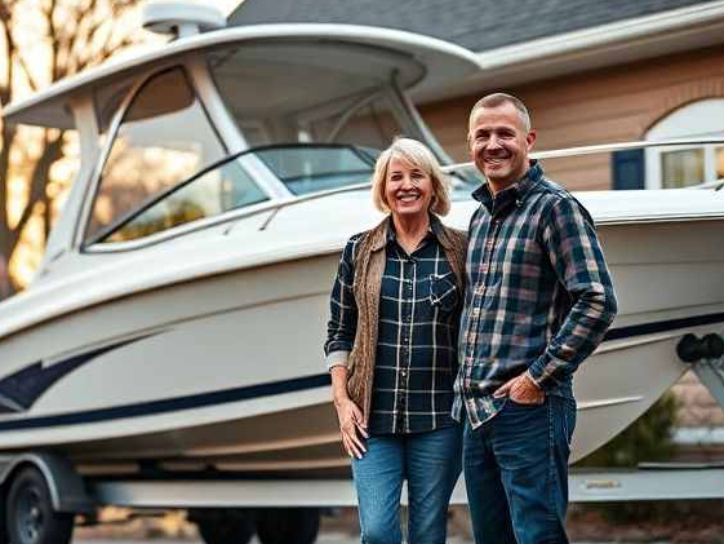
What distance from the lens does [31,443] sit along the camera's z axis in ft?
30.0

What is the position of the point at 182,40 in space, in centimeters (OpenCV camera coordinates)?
(-106, -136, 817)

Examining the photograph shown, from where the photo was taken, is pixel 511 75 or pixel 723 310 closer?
pixel 723 310

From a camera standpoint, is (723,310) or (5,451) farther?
(5,451)

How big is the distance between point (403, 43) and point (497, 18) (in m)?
2.90

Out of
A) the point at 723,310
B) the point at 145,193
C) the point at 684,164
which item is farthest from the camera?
the point at 145,193

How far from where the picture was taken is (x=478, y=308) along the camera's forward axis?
425 cm

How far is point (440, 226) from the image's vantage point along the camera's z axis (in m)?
4.66

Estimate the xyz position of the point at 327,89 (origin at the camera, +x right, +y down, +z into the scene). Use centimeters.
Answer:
(-22, -116, 882)

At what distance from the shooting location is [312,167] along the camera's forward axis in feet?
26.4

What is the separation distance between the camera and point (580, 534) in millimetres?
9768

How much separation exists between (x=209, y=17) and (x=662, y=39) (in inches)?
125

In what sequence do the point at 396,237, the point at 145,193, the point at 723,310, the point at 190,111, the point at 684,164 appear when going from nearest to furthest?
the point at 396,237 < the point at 723,310 < the point at 190,111 < the point at 684,164 < the point at 145,193

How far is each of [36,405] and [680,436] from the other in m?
4.51

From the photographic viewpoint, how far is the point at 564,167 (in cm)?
1064

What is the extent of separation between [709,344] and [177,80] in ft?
12.0

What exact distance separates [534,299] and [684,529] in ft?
18.3

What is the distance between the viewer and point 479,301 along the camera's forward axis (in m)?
4.25

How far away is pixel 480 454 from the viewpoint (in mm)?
4268

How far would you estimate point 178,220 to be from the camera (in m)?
8.23

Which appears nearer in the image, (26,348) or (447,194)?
(447,194)

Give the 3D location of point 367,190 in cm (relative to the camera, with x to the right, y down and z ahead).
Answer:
(3, -44, 749)

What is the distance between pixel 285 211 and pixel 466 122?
413cm
